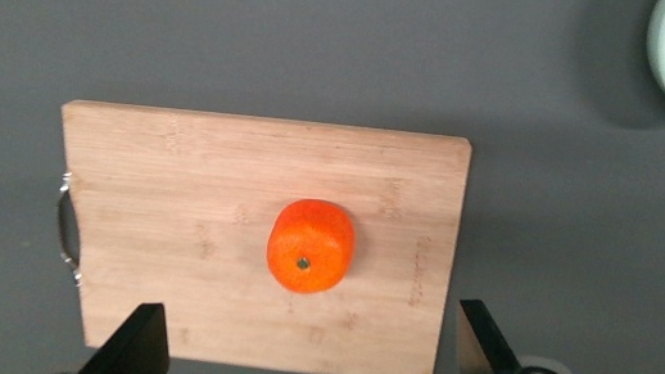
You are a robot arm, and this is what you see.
<question>The gripper should point straight at the wooden cutting board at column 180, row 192. How far must it move in each in-plane direction (m)?</question>
<answer>left 0.129 meters, then up 0.001 meters</answer>
<question>Left or right of the claw is the orange?</question>
<answer>left</answer>
<question>How far past the fingertips, in the pointing direction, is the orange (m)?</question>
<answer>about 0.196 meters</answer>
